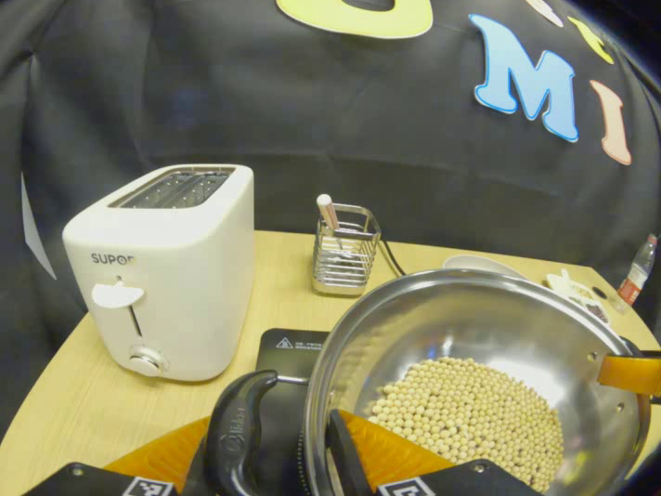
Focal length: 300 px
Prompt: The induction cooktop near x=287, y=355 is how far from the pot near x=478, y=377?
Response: 172 mm

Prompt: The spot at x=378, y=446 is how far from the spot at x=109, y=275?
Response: 195 mm

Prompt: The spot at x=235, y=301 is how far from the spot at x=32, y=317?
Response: 599 mm

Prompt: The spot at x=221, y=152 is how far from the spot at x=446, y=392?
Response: 534 mm

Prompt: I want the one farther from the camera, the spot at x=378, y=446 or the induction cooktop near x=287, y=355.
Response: the induction cooktop near x=287, y=355

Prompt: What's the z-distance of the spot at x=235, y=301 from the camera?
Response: 269 mm

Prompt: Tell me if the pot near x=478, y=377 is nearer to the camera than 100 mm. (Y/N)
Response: N

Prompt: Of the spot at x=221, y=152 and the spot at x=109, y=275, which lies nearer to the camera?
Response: the spot at x=109, y=275

